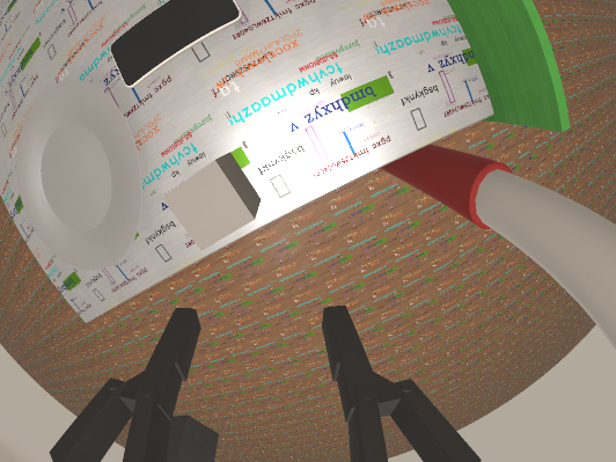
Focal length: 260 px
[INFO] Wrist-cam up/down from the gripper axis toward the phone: up
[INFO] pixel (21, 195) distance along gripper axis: 170 mm
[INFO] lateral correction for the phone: left 95 mm
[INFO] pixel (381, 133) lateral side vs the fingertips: right
